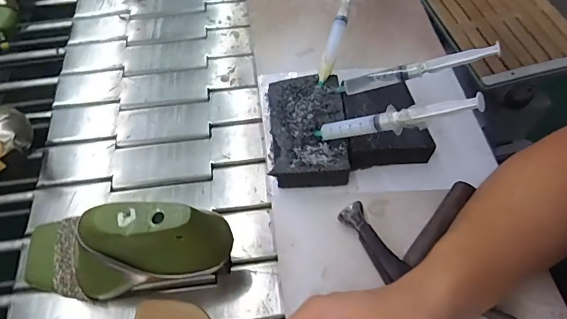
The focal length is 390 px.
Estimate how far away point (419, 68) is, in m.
0.40
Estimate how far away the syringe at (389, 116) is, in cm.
36.0
